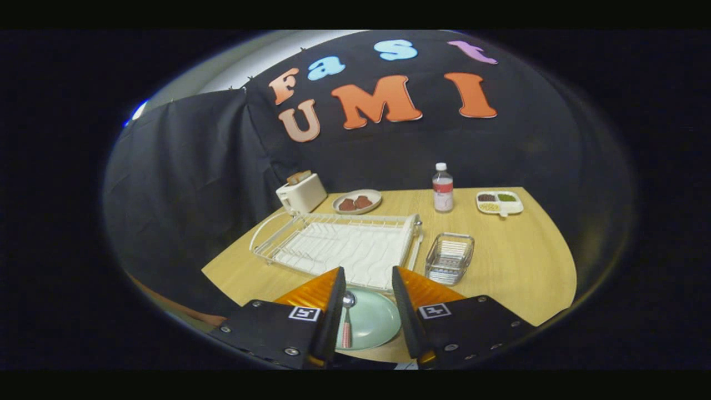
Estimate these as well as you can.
How far are the divided snack tray at (499, 203) and the spot at pixel (505, 176) from each other? [centimetres] Return JSON.

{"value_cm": 22.6}

So how far is the cream toaster at (301, 193) from the pale green plate at (373, 319)? [centimetres] Return JSON.

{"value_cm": 59.9}

distance from the spot at pixel (234, 286) to the spot at pixel (385, 259)? [centimetres] Return JSON.

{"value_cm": 48.0}

How far back from the lens is the spot at pixel (234, 286)? [centimetres] Return JSON.

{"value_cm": 42.1}

The spot at pixel (385, 259) and the spot at pixel (505, 176): which of them is farther from the lens? Return JSON.

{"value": "spot at pixel (505, 176)"}

Given 40 cm, is the spot at pixel (336, 185) nearer the camera than that? Return JSON.

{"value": false}

Can you see whether the divided snack tray at (499, 203) or the pale green plate at (373, 319) is farther from the camera? Return JSON.

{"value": "divided snack tray"}

